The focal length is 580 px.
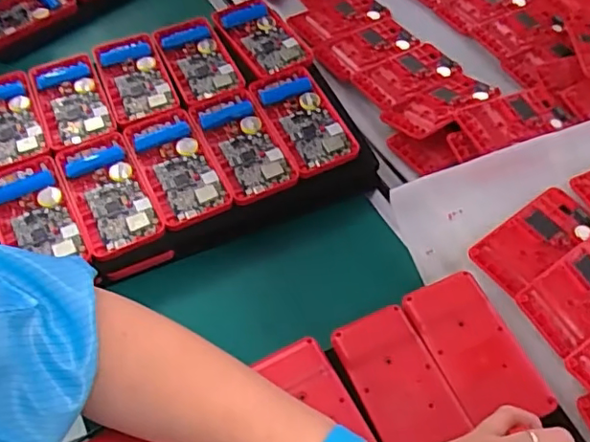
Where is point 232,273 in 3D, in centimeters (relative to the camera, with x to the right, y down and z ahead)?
(-5.4, 4.5, 49.7)

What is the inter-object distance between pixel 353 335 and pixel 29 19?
0.515 meters

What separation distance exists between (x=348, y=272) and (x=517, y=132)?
0.220 m

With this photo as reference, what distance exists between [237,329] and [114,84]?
271 mm

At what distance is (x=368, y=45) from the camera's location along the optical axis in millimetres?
643

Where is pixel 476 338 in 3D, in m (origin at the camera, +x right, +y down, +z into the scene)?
(0.135, 0.087, 0.430)

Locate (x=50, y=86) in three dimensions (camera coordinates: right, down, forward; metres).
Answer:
(-0.236, -0.130, 0.558)

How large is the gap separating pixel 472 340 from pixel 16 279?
0.313 metres

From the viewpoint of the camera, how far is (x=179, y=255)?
0.498 m

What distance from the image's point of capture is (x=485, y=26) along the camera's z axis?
66.5 centimetres

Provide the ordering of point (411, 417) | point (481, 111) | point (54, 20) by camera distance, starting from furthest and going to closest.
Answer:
point (54, 20)
point (481, 111)
point (411, 417)

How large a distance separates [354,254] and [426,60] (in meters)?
0.254

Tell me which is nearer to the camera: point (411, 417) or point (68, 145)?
point (411, 417)

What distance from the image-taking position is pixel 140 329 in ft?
1.185

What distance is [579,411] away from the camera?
0.420 metres

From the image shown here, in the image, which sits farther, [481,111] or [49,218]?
[481,111]

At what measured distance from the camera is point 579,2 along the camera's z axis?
69.6 cm

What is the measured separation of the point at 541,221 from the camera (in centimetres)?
50.7

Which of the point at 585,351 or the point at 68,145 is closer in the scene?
the point at 585,351

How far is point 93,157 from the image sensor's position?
51.2cm

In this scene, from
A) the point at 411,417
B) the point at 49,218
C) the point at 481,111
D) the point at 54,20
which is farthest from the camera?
the point at 54,20

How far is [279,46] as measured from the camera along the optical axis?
0.589 meters

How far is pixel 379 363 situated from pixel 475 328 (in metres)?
0.077
